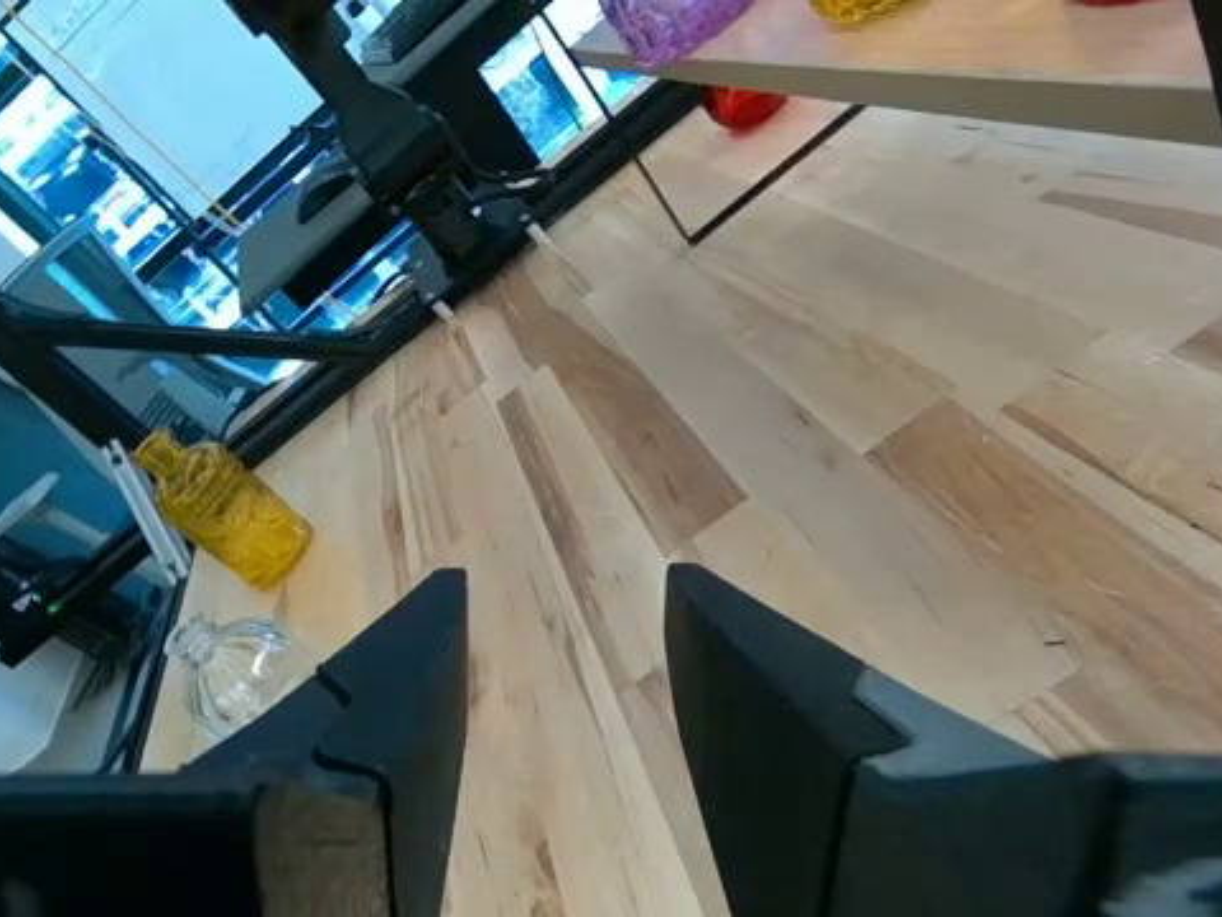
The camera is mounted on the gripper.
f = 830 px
Operator: From the camera, which is not to the left of the other, the ribbed pink vase @ (x=668, y=36) or the yellow vase @ (x=222, y=505)?
Robot: the ribbed pink vase
Operator: Suppose a radar at the camera lens pinged once. Would the echo off the yellow vase @ (x=222, y=505) arrive after the echo off the ribbed pink vase @ (x=668, y=36)?
Robot: yes
Operator: If a robot cleared objects in order of distance from the camera, farthest first, would the yellow vase @ (x=222, y=505) be cleared before the ribbed pink vase @ (x=668, y=36)?
Robot: yes
Operator: Does the yellow vase @ (x=222, y=505) fall inside the left half of the frame?
Robot: yes
